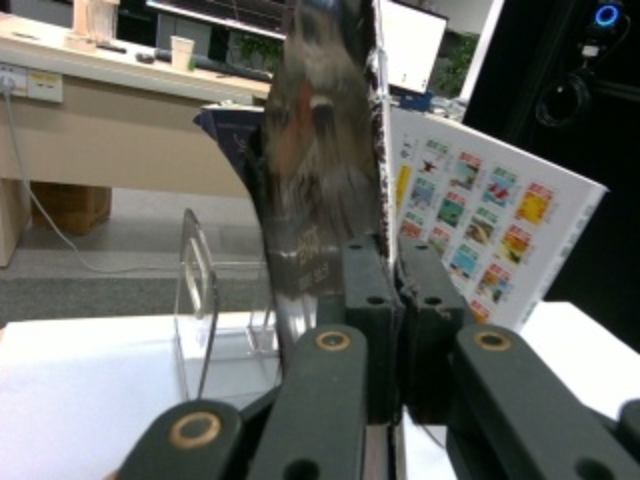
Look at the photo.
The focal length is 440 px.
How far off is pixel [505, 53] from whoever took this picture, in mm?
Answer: 1420 millimetres
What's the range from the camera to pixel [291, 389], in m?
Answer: 0.059 metres
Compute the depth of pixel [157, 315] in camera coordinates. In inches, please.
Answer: 58.7 inches
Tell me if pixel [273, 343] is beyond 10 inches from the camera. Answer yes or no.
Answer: yes
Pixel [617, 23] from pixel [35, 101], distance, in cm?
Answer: 173.4 centimetres
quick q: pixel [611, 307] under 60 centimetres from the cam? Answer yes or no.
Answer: no
